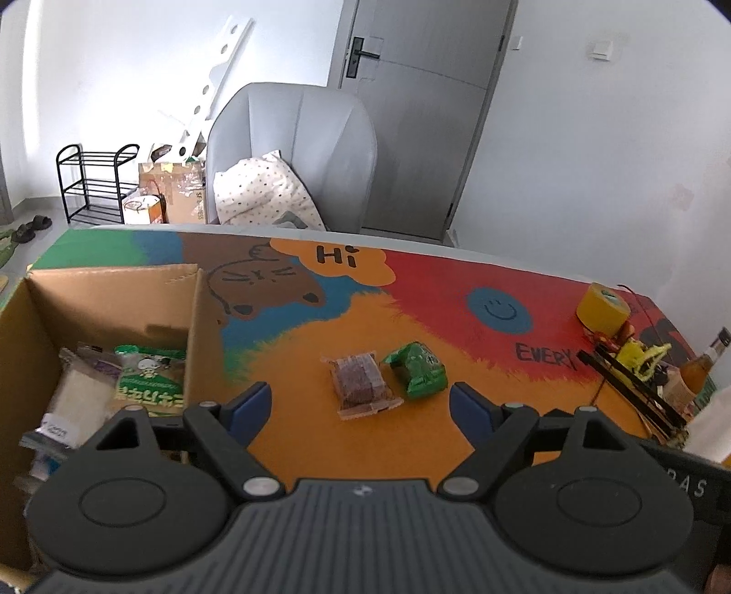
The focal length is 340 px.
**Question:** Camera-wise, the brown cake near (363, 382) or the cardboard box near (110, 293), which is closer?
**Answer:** cardboard box

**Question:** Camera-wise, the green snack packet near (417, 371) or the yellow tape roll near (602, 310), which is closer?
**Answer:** green snack packet

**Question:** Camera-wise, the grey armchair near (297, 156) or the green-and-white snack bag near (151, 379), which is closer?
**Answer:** green-and-white snack bag

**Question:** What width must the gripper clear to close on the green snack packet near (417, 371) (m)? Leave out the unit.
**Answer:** 0.038

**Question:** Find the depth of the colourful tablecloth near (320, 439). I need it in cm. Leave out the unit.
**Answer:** 24.3

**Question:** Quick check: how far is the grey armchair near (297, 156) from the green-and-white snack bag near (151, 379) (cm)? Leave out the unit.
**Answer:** 87.6

